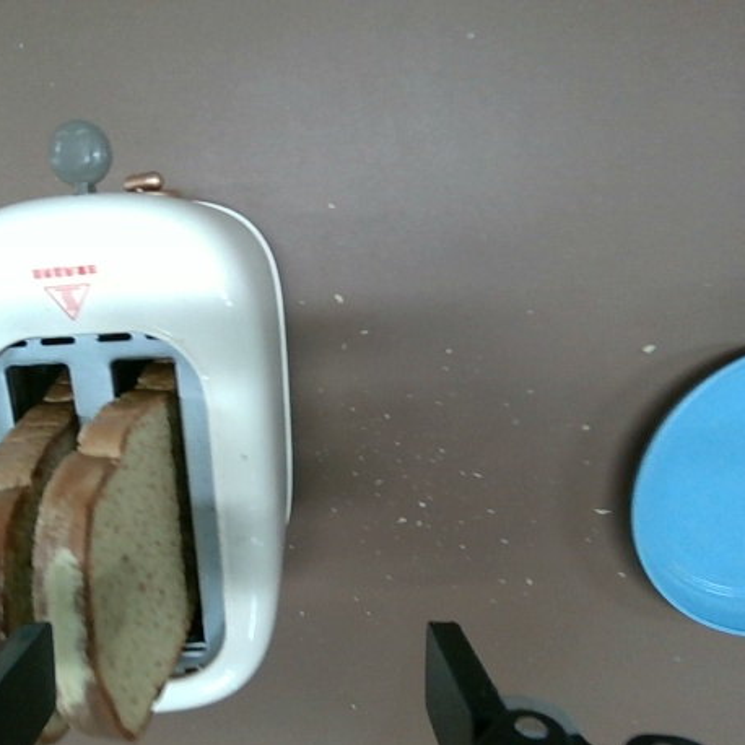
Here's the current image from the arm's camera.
[INFO] axial distance tip to the bread slice at (111, 592): 0.030 m
[INFO] TCP correction for the toaster: left 0.059 m / up 0.097 m
[INFO] end effector to the blue plate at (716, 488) axial: 0.240 m
[INFO] left/right shift for the bread slice at (111, 592): left 0.043 m
[INFO] the toaster axial distance ahead of gripper: 0.072 m
